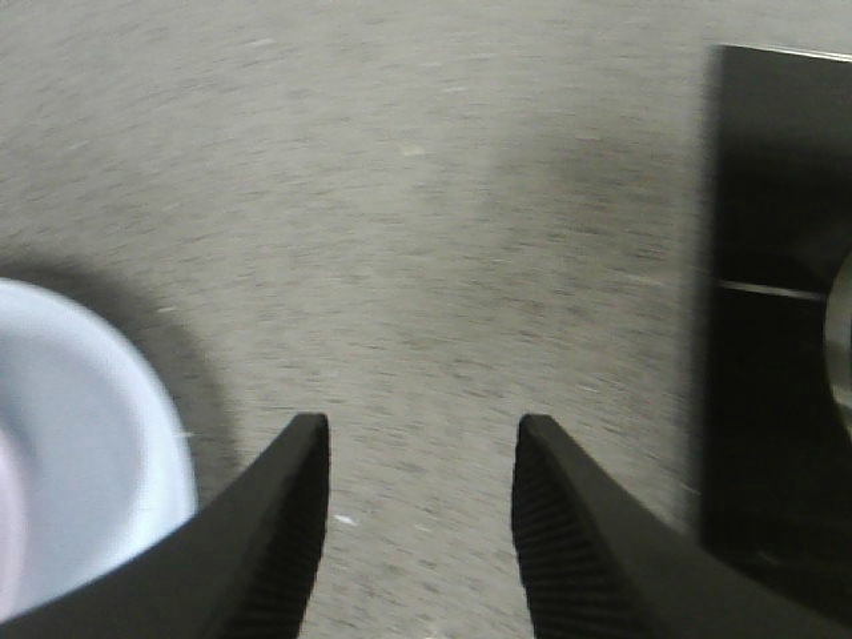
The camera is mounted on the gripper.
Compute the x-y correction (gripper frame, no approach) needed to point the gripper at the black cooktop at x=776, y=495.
5.9 inches right, then 4.3 inches down.
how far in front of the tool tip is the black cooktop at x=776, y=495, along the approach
5.1 inches.
